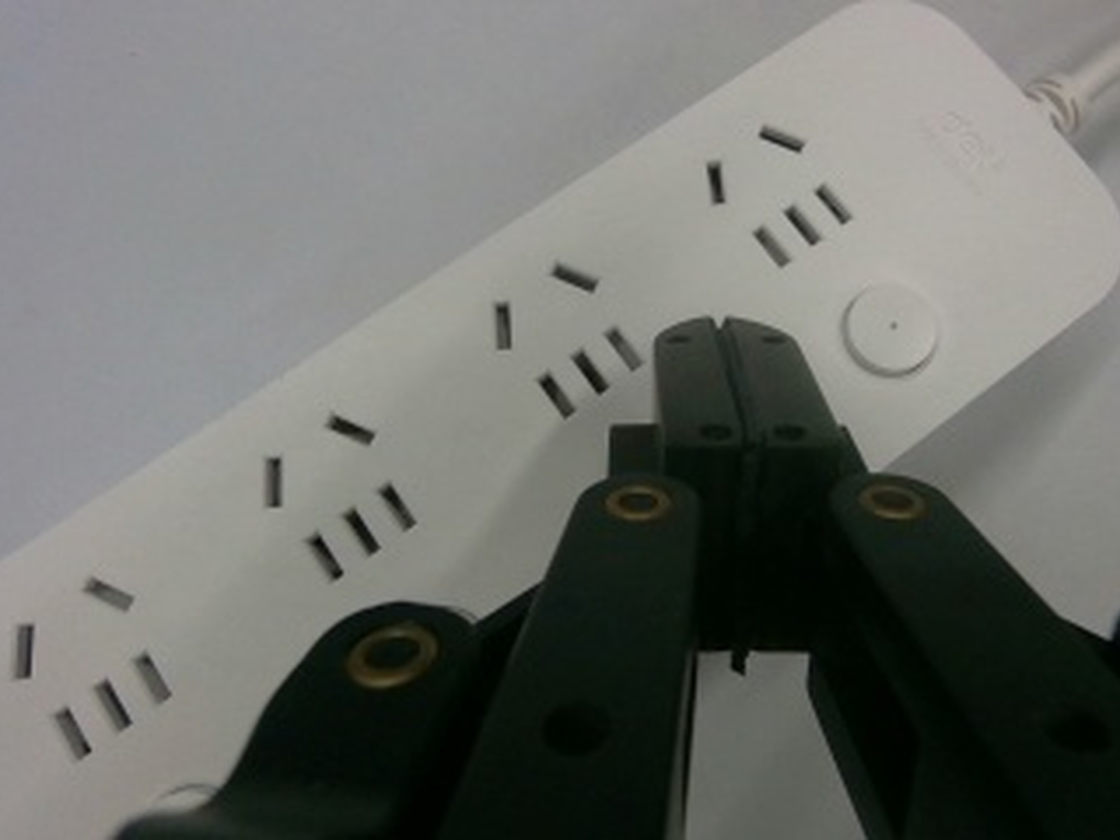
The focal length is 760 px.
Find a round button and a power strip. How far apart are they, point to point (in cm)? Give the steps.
Round button: pixel (890, 313), depth ≈ 11.8 cm
Power strip: pixel (862, 204), depth ≈ 12.4 cm
Difference across the image ≈ 1.9 cm
Depth difference = 12.4 - 11.8 = 0.6 cm
Total distance = sqrt(difference across the image^2 + depth difference^2) = sqrt(1.9^2 + 0.6^2) = 2.0 cm
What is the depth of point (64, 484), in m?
0.144
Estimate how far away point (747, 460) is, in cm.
8.1
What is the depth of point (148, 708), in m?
0.107
